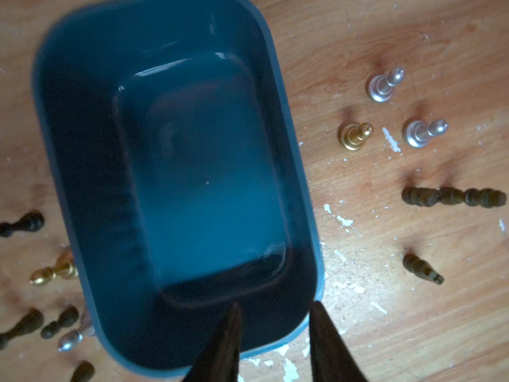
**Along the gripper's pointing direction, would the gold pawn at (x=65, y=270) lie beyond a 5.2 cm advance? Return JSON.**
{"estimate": true}

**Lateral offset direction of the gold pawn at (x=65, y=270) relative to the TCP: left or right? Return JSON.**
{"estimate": "left"}

